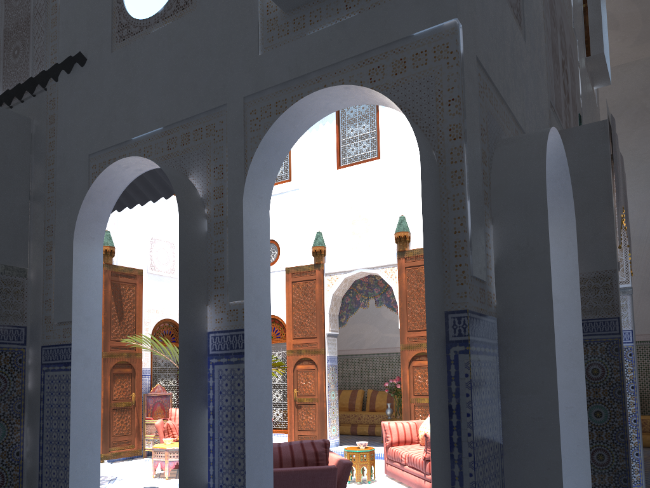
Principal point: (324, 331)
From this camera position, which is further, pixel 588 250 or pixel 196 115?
pixel 588 250

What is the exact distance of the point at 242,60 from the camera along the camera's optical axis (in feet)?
7.02

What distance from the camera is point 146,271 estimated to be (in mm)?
7763

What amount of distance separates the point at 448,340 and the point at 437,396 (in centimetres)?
18

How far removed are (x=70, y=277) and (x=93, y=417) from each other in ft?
2.28

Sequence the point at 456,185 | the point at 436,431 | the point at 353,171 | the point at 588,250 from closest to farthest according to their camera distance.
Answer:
the point at 436,431, the point at 456,185, the point at 588,250, the point at 353,171

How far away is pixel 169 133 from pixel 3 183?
1051mm

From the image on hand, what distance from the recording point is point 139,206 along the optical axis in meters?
7.73

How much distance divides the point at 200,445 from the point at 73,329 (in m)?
0.81

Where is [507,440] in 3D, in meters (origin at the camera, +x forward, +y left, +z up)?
(1.83, -0.60, -0.36)

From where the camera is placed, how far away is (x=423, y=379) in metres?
6.52

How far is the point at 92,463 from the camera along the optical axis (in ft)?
7.96

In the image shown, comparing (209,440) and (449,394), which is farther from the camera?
(209,440)

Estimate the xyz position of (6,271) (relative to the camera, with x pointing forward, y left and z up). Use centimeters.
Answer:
(276, 158, 30)

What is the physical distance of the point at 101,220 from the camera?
8.22 ft

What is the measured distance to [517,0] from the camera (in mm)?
2512

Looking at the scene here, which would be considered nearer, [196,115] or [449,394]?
[449,394]

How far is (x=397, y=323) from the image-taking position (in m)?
9.33

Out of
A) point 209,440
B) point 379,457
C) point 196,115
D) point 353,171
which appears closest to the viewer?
point 209,440

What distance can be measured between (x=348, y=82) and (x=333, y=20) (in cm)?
24

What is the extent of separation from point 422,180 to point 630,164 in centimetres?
743

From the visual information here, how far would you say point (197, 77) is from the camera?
227 centimetres

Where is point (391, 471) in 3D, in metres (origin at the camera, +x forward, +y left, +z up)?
(5.48, -0.65, -1.38)
